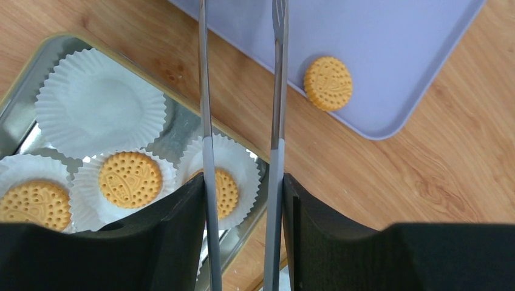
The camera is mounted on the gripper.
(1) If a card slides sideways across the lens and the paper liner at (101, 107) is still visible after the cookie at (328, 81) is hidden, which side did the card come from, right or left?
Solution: right
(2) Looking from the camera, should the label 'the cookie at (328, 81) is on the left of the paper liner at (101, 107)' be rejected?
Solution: yes
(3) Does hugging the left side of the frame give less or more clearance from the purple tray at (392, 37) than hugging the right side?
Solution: more
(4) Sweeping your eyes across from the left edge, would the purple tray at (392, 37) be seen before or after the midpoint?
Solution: after
